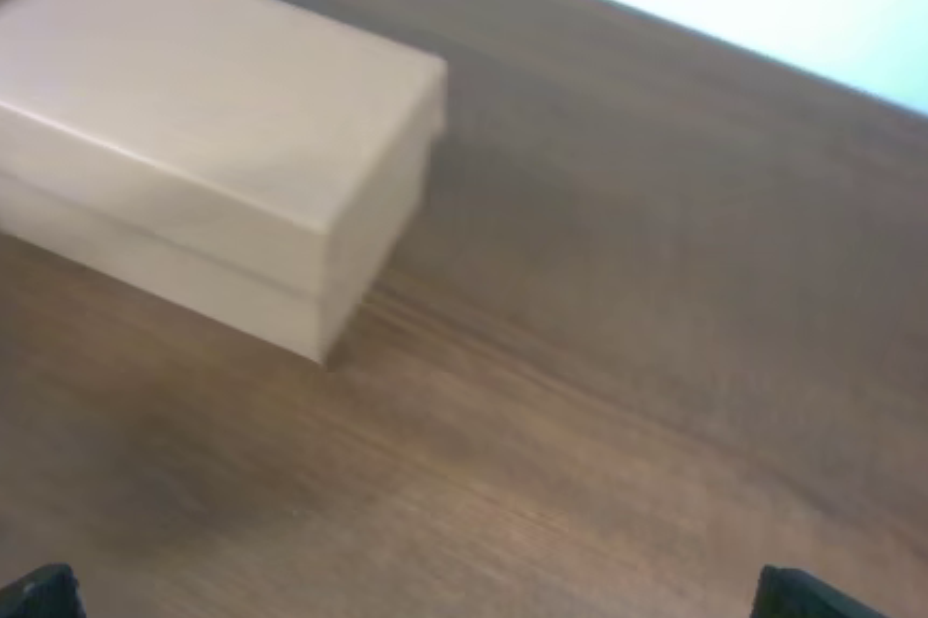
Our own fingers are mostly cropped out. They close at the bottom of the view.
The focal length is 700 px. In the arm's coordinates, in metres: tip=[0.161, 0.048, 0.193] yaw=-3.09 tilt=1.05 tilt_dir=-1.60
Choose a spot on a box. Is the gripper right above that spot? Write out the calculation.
Box: pixel (194, 130)
Going straight down, the gripper lands: below the image
Offset right in the image ≈ -0.085 m
Offset up in the image ≈ 0.217 m
Image right, in the arm's axes = (cos(yaw), sin(yaw)) = (cos(-3.09), sin(-3.09)) = (-0.999, -0.052)
Image up, in the arm's axes = (-sin(yaw), cos(yaw)) = (0.052, -0.999)
Move = offset right × image right + offset up × image up = -0.085 × (-0.999, -0.052) + 0.217 × (0.052, -0.999) = (0.096, -0.212) m
Target = tip + move = (0.161, 0.048) + (0.096, -0.212) = (0.257, -0.164) m
Length of the move = √(0.096² + (-0.212)²) = 0.233 m
Lined up (within 0.02 m)? 0.233 ≥ 0.02, so no
